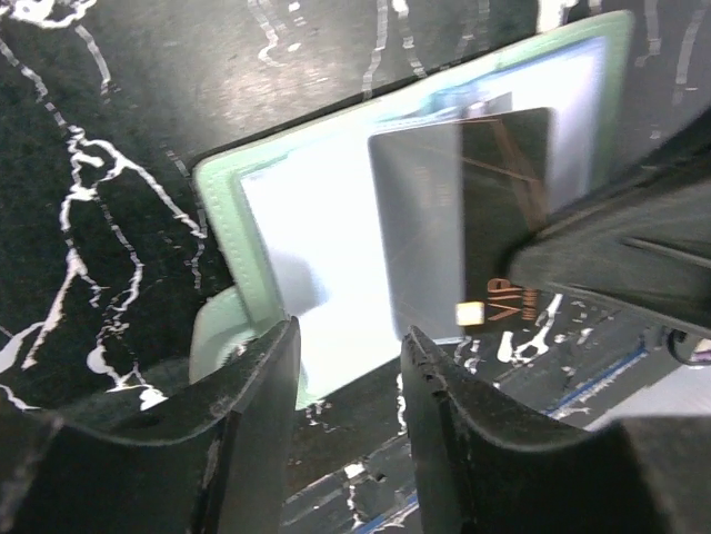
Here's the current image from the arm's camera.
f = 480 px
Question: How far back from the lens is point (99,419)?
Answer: Looks like 14.7 cm.

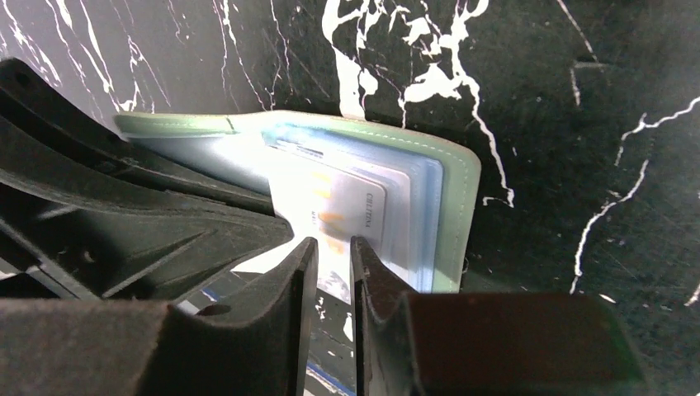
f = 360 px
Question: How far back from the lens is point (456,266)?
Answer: Looks like 13.9 cm.

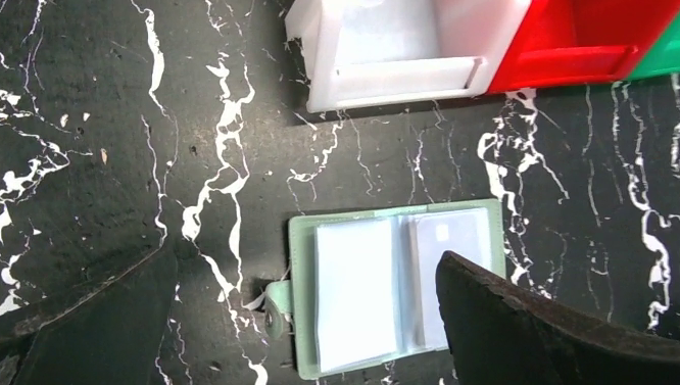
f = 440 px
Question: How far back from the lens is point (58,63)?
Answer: Looks like 24.0 cm.

